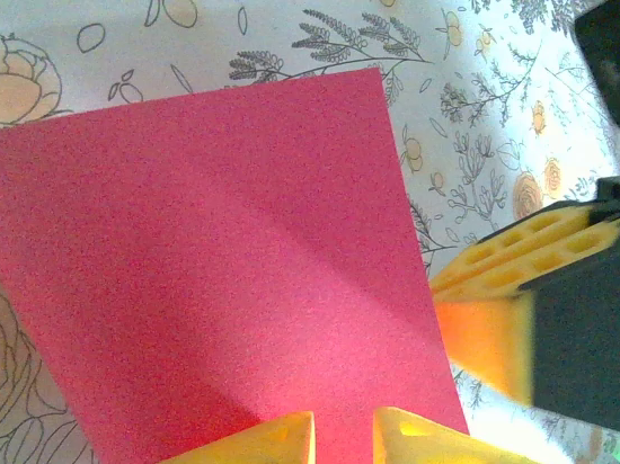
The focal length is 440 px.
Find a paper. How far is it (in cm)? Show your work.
Position in the image: (203, 290)
Edge pixels: (51, 368), (424, 275)
Apparent size = sqrt((424 - 51)^2 + (368 - 275)^2) = 384 px
Real size: about 8.6 cm
Distance = focal length * real size / apparent size = 440 * 8.6 / 384 = 9.9 cm
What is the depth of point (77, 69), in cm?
9.8
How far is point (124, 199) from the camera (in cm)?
8.5
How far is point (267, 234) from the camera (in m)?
0.10
